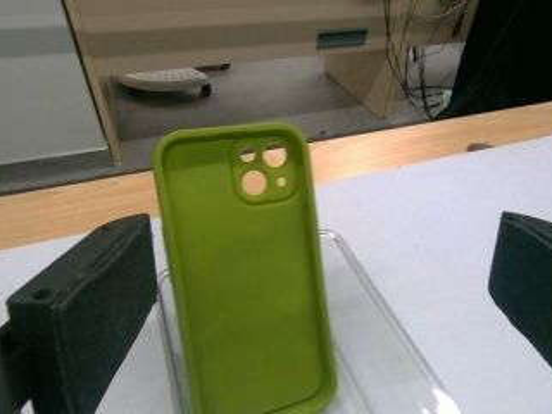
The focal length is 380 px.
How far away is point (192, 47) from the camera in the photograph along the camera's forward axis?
1.257 meters

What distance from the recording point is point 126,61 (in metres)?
1.214

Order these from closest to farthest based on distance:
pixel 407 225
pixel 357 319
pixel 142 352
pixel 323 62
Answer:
pixel 142 352, pixel 357 319, pixel 407 225, pixel 323 62

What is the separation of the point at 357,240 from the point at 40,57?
3.875ft

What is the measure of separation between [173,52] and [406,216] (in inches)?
45.31

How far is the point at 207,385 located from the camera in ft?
0.614

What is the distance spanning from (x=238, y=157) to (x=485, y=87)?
146.4cm

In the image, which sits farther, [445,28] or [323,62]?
[323,62]

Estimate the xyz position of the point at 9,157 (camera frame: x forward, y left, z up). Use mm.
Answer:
(1257, 891, 165)

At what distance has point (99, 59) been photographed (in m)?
1.180

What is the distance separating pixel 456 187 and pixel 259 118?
4.569 feet

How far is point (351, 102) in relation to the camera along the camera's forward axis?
1.827 m

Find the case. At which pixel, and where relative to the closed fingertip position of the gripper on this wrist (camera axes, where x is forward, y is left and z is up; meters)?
(249, 276), offset (0.078, 0.025, -0.028)

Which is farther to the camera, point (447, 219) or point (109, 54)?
point (109, 54)

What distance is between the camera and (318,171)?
41.0 cm

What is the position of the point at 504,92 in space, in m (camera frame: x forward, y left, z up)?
(1.369, -0.851, 0.427)

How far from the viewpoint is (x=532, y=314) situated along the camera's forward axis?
0.263 ft

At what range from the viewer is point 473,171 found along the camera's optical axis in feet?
1.253
